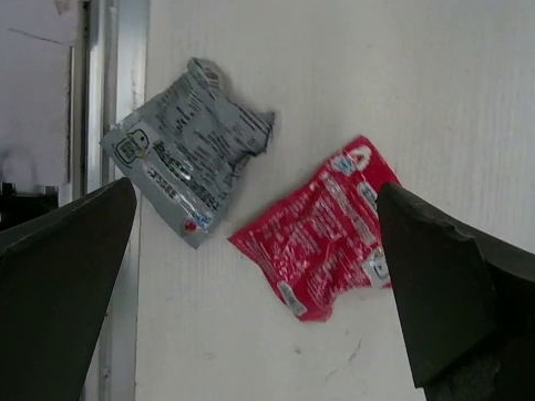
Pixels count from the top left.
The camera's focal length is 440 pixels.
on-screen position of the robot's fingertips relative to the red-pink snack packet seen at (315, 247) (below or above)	above
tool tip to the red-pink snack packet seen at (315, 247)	12.0 cm
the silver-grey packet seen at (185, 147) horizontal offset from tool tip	4.6 cm to the left
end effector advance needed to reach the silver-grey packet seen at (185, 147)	7.9 cm
